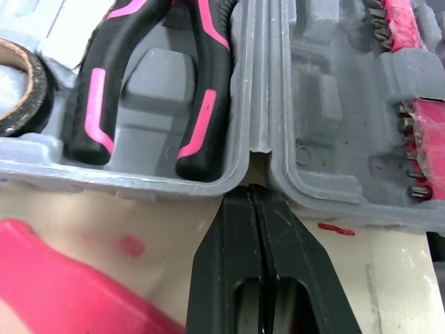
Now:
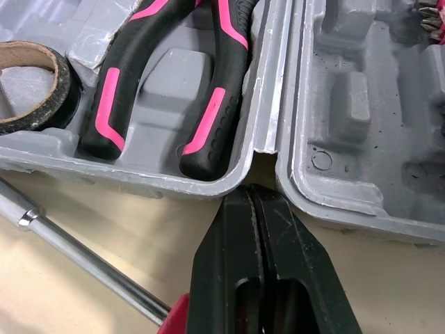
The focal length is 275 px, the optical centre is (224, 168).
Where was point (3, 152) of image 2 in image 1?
out of view
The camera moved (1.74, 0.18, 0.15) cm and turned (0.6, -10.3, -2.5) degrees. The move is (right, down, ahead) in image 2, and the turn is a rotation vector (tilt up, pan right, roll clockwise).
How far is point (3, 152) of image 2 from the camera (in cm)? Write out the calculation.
Match in image 1: out of view, so can't triangulate
Depth by eye ~ 8.1 cm
